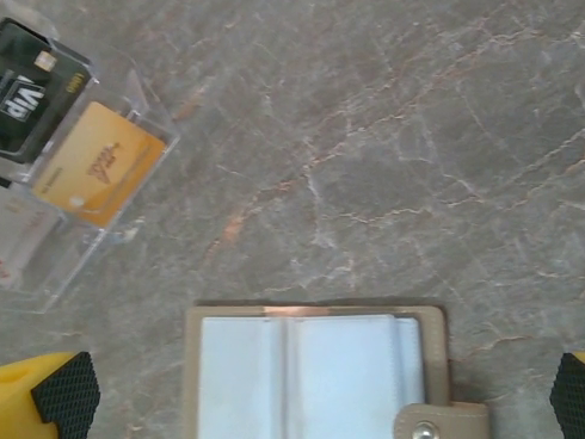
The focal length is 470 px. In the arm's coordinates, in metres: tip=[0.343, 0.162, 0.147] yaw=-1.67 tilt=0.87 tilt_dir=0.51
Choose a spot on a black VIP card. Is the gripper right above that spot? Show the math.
Black VIP card: pixel (24, 84)
Where the gripper would land: (491, 337)
Gap right in the picture ≈ -0.265 m
Gap up in the picture ≈ 0.155 m
Picture right, in the arm's axes = (cos(yaw), sin(yaw)) = (cos(-1.67), sin(-1.67)) = (-0.099, -0.995)
Picture up, in the arm's axes = (-sin(yaw), cos(yaw)) = (0.995, -0.099)
Move = gap right · picture right + gap up · picture up = -0.265 · (-0.099, -0.995) + 0.155 · (0.995, -0.099) = (0.180, 0.248) m
New position = tip + move = (0.343, 0.162) + (0.180, 0.248) = (0.523, 0.410) m
Length of the move = √(0.180² + 0.248²) = 0.306 m
Lined up (within 0.02 m)? 0.306 ≥ 0.02, so no
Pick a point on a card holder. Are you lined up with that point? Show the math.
Card holder: pixel (313, 399)
Where the gripper would land: (491, 337)
Gap right in the picture ≈ -0.085 m
Gap up in the picture ≈ -0.032 m
Picture right, in the arm's axes = (cos(yaw), sin(yaw)) = (cos(-1.67), sin(-1.67)) = (-0.099, -0.995)
Picture up, in the arm's axes = (-sin(yaw), cos(yaw)) = (0.995, -0.099)
Move = gap right · picture right + gap up · picture up = -0.085 · (-0.099, -0.995) + (-0.032) · (0.995, -0.099) = (-0.023, 0.088) m
New position = tip + move = (0.343, 0.162) + (-0.023, 0.088) = (0.320, 0.250) m
Length of the move = √((-0.023)² + 0.088²) = 0.091 m
Lined up (within 0.02 m)? 0.091 ≥ 0.02, so no
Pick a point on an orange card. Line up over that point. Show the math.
Orange card: pixel (106, 155)
Where the gripper would land: (491, 337)
Gap right in the picture ≈ -0.240 m
Gap up in the picture ≈ 0.114 m
Picture right, in the arm's axes = (cos(yaw), sin(yaw)) = (cos(-1.67), sin(-1.67)) = (-0.099, -0.995)
Picture up, in the arm's axes = (-sin(yaw), cos(yaw)) = (0.995, -0.099)
Move = gap right · picture right + gap up · picture up = -0.240 · (-0.099, -0.995) + 0.114 · (0.995, -0.099) = (0.137, 0.228) m
New position = tip + move = (0.343, 0.162) + (0.137, 0.228) = (0.480, 0.390) m
Length of the move = √(0.137² + 0.228²) = 0.266 m
Lined up to begin with (within 0.02 m)? 0.266 ≥ 0.02, so no
